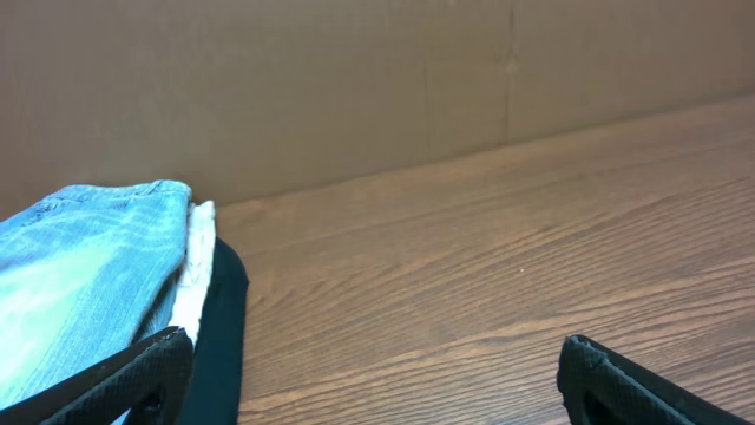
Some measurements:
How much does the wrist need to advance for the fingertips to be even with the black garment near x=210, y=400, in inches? 5 in.
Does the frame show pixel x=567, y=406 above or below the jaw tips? Below.
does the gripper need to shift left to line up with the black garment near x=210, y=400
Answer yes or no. Yes.
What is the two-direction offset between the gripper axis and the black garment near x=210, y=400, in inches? Left by 5 in, then down by 7 in.
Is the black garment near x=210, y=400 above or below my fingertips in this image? Below.
